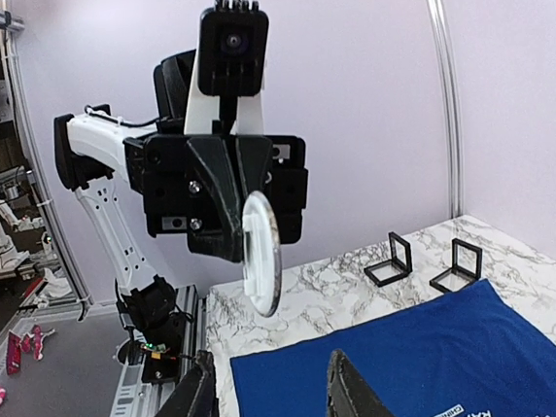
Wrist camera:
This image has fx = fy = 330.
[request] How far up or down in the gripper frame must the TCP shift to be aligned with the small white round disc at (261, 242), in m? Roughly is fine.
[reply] It's 0.03 m up.
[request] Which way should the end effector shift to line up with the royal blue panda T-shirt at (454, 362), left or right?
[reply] Looks like right.
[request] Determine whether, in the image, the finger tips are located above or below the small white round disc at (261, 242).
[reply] In the image, the finger tips are below the small white round disc at (261, 242).
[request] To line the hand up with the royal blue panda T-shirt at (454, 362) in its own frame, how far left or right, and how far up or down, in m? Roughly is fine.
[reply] You'd move 0.27 m right and 0.29 m down.
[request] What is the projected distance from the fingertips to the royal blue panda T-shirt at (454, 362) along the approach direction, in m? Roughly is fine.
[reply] The royal blue panda T-shirt at (454, 362): 0.18 m.
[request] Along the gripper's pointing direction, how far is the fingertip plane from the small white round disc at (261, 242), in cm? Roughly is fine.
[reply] 3 cm from the fingertips.
